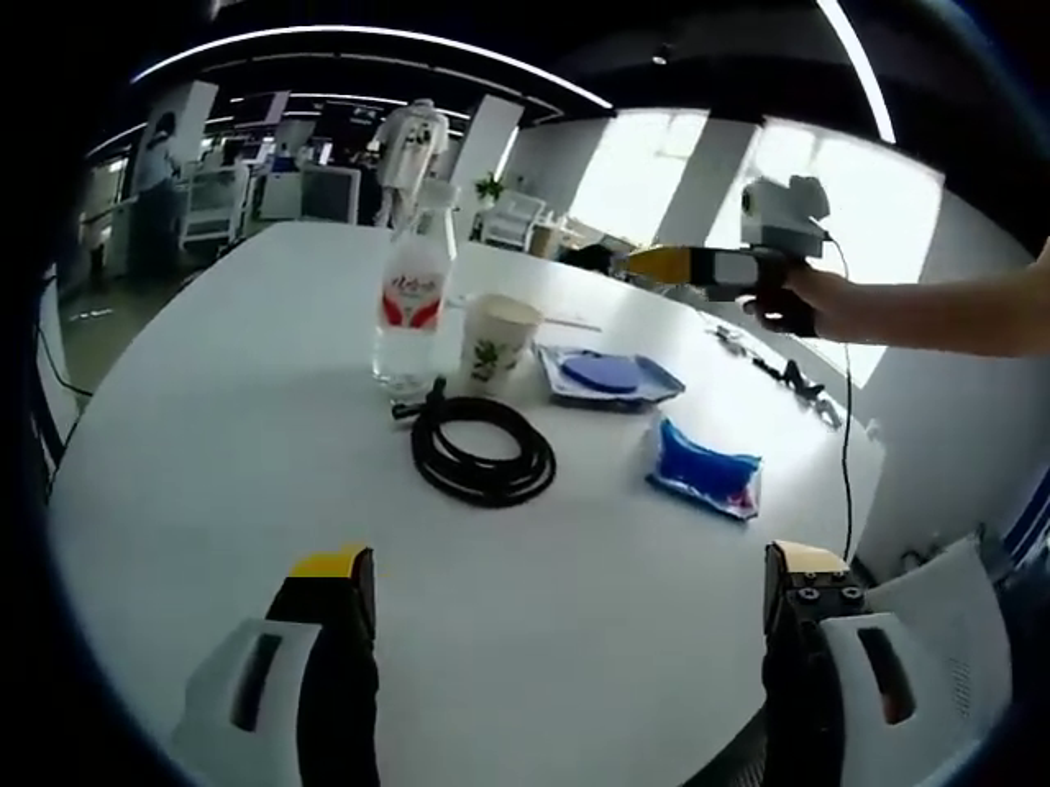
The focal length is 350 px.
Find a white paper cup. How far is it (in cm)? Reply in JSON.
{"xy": [501, 323], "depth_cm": 28.5}
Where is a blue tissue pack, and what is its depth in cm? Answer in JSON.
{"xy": [712, 479], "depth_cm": 32.3}
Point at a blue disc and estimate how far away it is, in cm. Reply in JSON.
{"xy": [602, 373], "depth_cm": 43.7}
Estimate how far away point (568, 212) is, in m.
4.110
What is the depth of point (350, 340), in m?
0.317
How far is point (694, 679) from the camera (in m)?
0.151
